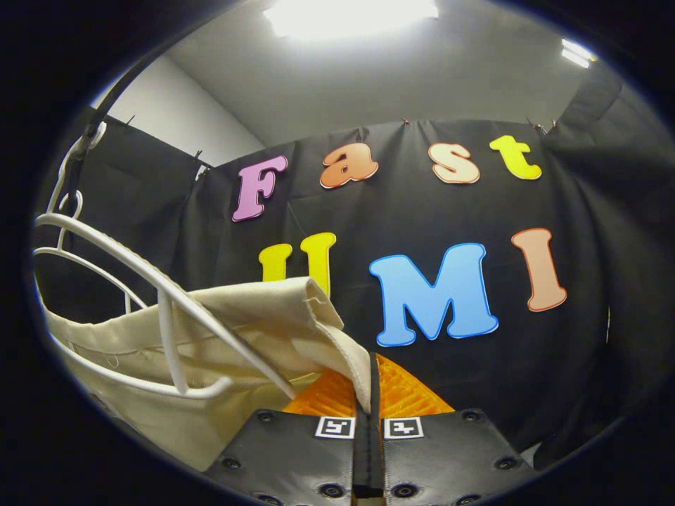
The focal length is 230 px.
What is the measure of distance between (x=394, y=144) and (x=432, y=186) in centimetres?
28.5

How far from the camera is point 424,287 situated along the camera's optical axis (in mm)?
537

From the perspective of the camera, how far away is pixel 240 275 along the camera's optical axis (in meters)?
0.70

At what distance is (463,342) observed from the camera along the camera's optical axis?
0.45m

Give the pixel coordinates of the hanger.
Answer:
(165,288)

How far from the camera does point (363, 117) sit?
1800 mm

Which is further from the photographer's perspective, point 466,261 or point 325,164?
point 325,164

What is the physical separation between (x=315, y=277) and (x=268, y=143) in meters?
2.23

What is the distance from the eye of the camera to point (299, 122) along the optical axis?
187.9 centimetres

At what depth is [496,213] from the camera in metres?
0.55

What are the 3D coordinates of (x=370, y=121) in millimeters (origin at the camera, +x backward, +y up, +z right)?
(-1848, 1461, 276)

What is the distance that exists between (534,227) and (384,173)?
54.2 cm

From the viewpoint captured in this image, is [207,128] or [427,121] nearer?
[427,121]

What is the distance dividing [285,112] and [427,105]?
4.387 ft

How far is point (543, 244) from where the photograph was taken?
1.518 ft

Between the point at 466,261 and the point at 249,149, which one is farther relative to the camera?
the point at 249,149

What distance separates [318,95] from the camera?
1.53m

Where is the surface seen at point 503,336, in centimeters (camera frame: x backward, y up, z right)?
(-42.5, -24.5, 41.6)
